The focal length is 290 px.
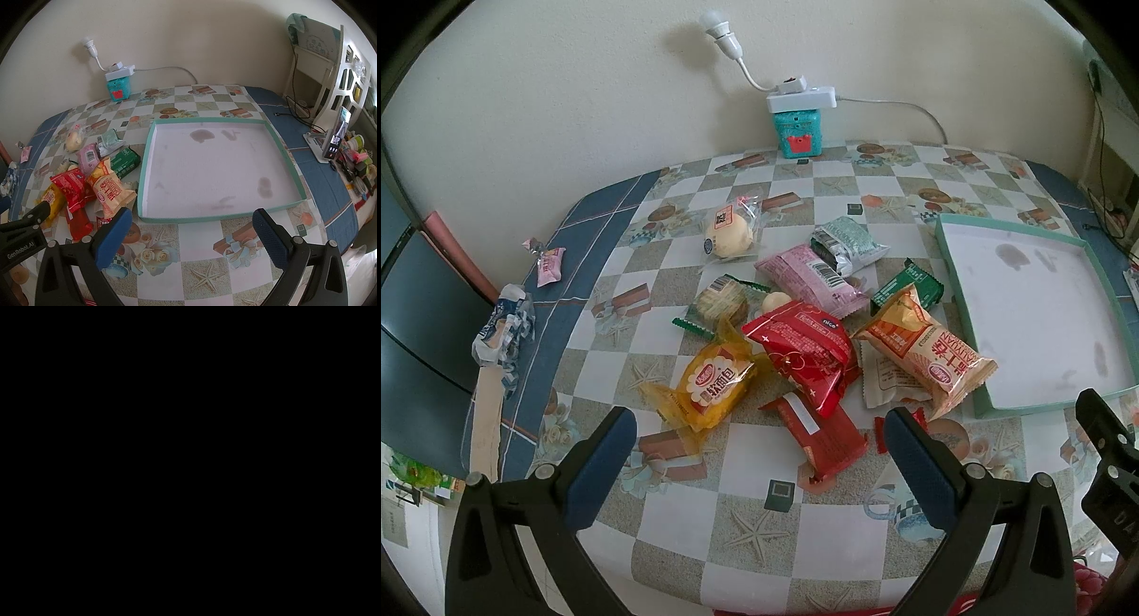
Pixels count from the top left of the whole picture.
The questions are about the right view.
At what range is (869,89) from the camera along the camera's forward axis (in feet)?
1.23

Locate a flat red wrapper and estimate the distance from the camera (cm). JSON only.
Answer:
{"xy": [822, 436], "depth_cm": 19.4}

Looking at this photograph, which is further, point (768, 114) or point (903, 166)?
point (768, 114)

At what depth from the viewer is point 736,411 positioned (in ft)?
0.80

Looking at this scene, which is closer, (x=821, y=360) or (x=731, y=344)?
(x=821, y=360)

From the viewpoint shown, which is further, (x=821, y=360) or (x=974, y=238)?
(x=974, y=238)

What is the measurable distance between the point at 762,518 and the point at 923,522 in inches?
4.93

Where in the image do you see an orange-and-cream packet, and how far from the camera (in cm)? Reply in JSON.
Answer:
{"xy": [926, 351], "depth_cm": 17.4}

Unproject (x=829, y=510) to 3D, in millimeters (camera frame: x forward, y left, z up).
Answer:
(181, -53, -138)

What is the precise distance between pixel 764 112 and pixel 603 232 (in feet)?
1.26

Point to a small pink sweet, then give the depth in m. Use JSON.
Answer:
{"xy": [547, 263], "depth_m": 0.414}

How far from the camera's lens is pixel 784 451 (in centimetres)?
21.6

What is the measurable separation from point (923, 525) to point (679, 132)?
28.10 inches

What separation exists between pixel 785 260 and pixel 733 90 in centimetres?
40.5

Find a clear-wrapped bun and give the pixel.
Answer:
(729, 232)

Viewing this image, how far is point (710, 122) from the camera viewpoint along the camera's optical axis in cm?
47.7

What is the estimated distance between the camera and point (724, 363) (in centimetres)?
22.3

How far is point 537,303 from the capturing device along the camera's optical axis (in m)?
0.41

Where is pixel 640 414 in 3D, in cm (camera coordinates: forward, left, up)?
(26.0, 11.7, -8.7)

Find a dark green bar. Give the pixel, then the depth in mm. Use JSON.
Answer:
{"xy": [923, 280], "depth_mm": 244}

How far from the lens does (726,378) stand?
0.716 ft

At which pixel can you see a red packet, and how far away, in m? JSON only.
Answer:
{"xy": [802, 351], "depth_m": 0.201}

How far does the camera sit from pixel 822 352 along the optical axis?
20.2cm
